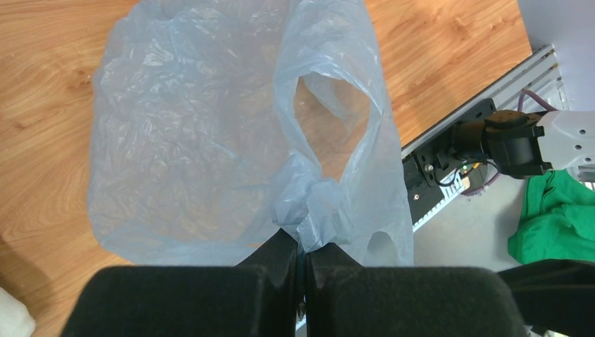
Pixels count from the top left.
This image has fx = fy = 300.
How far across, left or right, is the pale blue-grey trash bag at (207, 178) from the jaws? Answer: Something like 4.3 in to the left.
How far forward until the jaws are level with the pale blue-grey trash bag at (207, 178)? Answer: That'd be 5.1 in.
